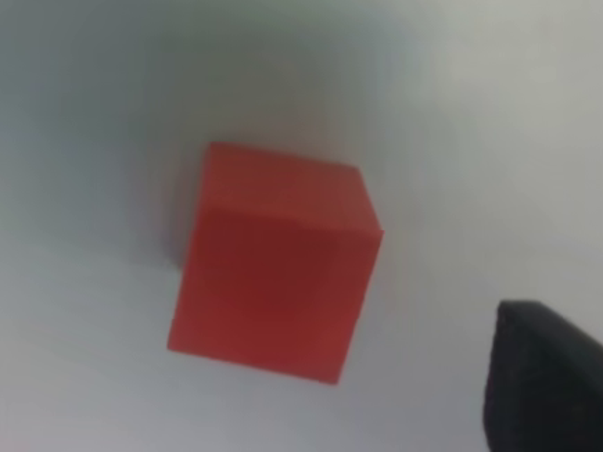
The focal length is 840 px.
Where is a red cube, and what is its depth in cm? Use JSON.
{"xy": [277, 257], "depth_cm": 18.4}
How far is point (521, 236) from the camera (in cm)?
22.1
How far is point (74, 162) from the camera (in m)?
0.221
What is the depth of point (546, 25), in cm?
20.1
